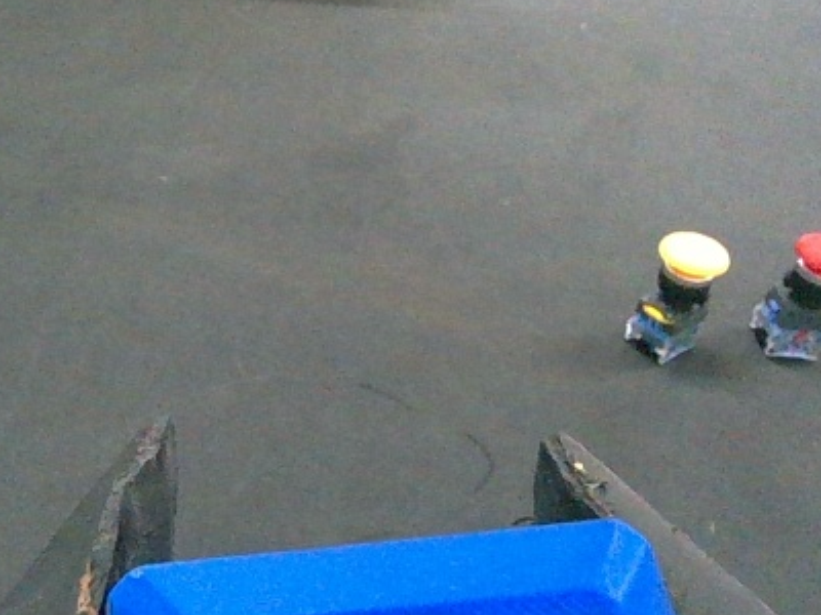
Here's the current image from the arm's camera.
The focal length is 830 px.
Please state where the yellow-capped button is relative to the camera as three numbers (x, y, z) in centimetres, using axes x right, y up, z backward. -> 23.7, 1.5, -48.4
